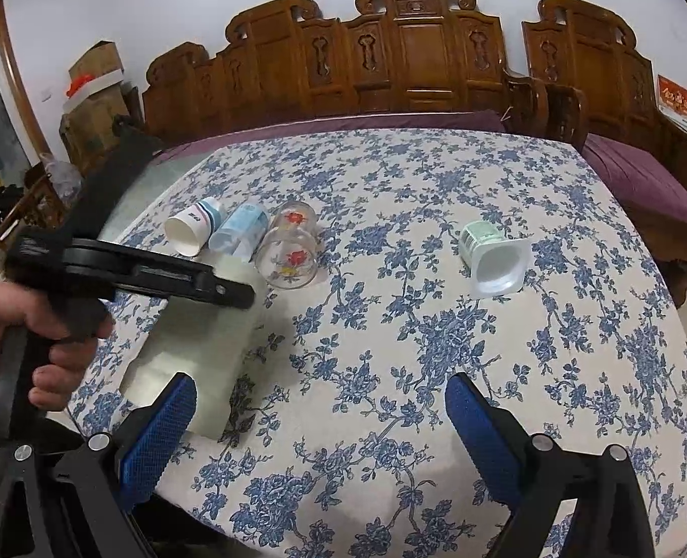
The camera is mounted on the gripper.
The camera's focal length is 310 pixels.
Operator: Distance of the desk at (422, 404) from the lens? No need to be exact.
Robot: 225 mm.
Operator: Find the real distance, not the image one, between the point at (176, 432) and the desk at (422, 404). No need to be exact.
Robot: 188 mm.
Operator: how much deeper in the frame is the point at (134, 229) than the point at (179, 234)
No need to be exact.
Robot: 146 mm.
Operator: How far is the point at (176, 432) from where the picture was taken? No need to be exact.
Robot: 88 mm.
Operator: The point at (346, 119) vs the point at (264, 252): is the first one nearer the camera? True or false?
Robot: False.
